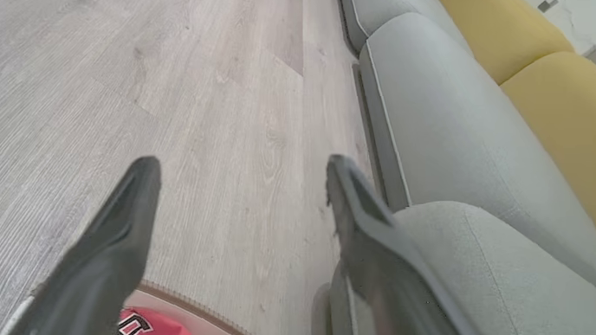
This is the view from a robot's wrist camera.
Which one's further back, the surface at <590, 28> or the surface at <456, 214>? Tell me briefly.

It's the surface at <590, 28>.

Say the depth of the surface at <300, 31>. Tell me briefly.

Its depth is about 171.9cm.

How far does the surface at <286, 251> lie from the point of view of this shot? Tell me briefly.

About 88.1cm from the camera.

How far back is the surface at <441, 142> relative to the surface at <16, 260>, as seen by the camera? Tell me briefly.

Roughly 65.7cm.

Estimate the camera's range to the surface at <222, 280>. Tell me briefly.

72.7cm, roughly.

The surface at <222, 280> and the surface at <456, 214>: distance? Tell me briefly.

Close to 39.6cm.

